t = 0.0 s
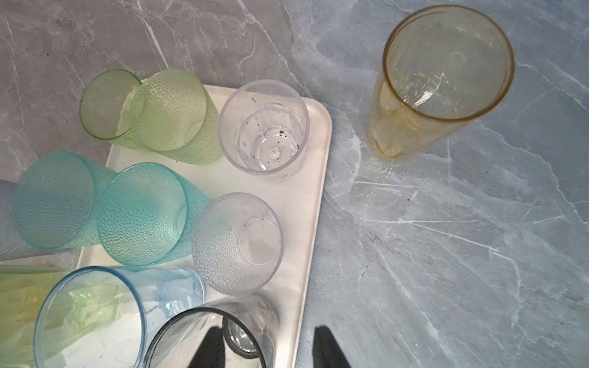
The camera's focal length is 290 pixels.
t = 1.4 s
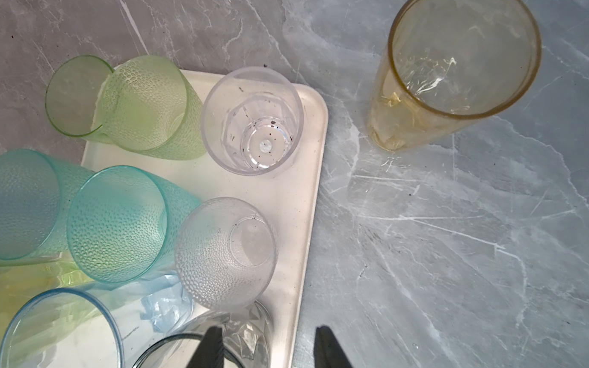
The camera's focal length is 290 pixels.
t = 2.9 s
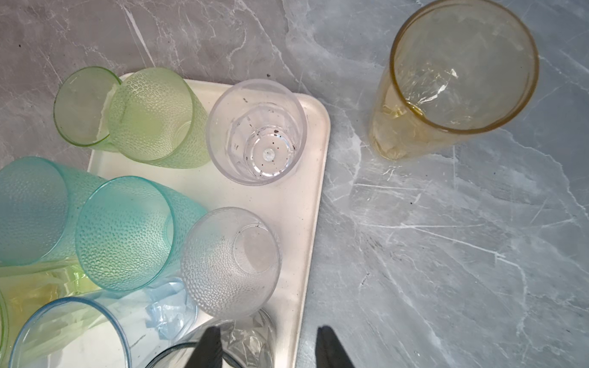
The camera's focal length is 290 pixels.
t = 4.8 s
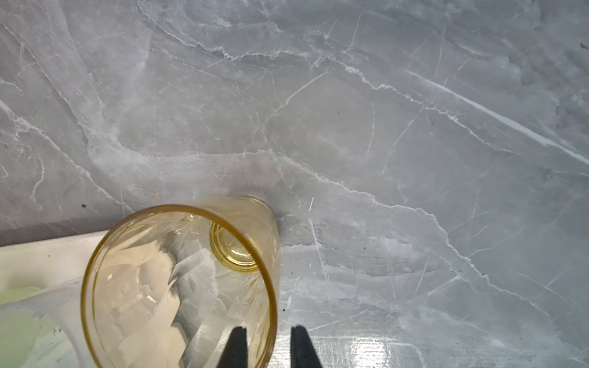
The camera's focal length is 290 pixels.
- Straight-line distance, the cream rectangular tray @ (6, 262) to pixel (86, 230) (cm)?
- 8.8cm.
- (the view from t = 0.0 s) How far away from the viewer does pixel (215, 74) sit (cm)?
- 37.1cm.
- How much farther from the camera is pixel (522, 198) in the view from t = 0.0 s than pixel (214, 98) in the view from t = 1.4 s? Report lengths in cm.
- 8.9cm.
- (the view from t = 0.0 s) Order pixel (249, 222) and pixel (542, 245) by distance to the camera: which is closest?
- Pixel (249, 222).
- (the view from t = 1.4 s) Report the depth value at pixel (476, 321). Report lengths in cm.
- 29.0cm.
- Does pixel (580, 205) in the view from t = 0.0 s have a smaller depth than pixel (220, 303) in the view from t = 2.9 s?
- No.
